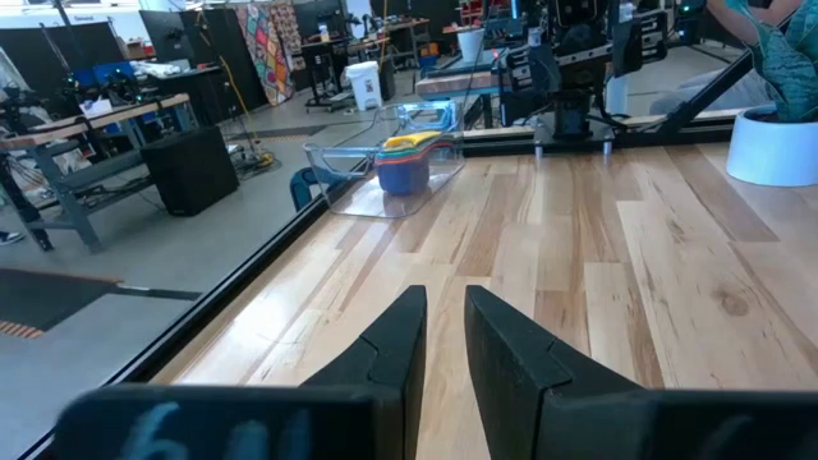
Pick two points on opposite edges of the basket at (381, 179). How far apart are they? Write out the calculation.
Actual size ≈ 24.3 cm
Edge pixels: (324, 196), (459, 130)
Apparent size = √((459 − 324)² + (196 − 130)²) = 150 px
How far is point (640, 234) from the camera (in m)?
0.440
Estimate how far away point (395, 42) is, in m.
4.861
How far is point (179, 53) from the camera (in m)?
3.706
